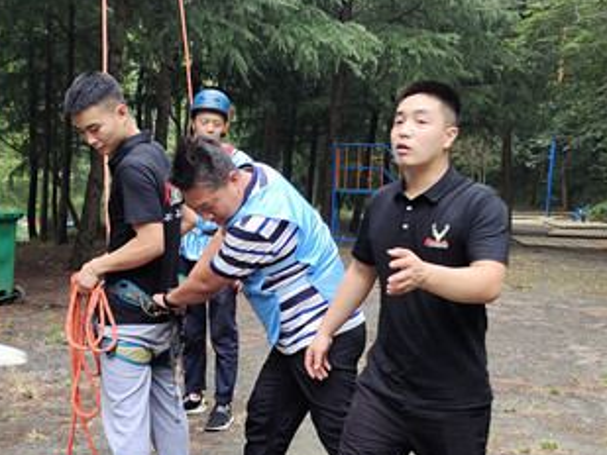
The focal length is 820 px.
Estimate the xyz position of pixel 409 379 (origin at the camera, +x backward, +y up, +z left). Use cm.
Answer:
(-279, -52, -36)

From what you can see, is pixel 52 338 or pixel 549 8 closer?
pixel 52 338

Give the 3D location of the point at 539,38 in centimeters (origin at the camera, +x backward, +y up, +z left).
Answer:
(-1963, 426, -536)

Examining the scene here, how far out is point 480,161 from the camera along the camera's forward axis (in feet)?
116

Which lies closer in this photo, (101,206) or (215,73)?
(101,206)

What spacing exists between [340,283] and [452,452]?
32.6 inches

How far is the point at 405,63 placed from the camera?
1649 cm

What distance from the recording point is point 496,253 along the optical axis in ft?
8.39

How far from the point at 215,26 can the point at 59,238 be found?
8.34 metres

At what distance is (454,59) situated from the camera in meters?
17.2

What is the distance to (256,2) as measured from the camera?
36.7 ft

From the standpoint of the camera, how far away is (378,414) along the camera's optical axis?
285 centimetres

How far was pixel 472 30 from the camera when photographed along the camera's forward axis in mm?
17980

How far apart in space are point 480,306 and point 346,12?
1534 centimetres

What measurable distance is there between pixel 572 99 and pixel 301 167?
10.0 metres

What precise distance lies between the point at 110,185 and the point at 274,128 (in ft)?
53.9

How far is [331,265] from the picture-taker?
3461mm

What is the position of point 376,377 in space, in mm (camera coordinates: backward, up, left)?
(-2900, -538, -259)

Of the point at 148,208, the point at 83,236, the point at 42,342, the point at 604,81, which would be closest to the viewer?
the point at 148,208

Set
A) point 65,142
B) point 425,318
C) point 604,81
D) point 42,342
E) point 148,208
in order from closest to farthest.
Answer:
point 425,318, point 148,208, point 42,342, point 65,142, point 604,81

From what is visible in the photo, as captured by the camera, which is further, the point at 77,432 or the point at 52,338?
the point at 52,338

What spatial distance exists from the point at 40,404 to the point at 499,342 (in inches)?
193

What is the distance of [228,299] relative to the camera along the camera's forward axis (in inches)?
219
